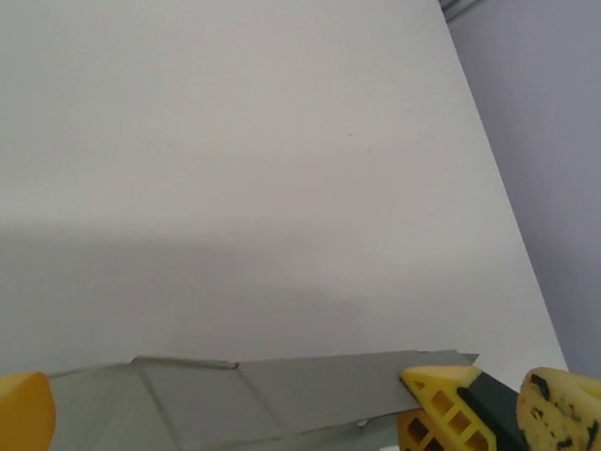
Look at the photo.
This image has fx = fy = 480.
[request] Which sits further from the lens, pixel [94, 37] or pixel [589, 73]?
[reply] Pixel [589, 73]
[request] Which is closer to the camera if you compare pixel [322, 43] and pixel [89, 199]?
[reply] Pixel [89, 199]
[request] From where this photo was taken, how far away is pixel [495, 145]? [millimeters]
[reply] Approximately 744 mm
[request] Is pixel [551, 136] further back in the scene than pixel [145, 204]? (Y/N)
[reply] Y
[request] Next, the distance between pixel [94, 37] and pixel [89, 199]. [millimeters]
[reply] Approximately 115 mm
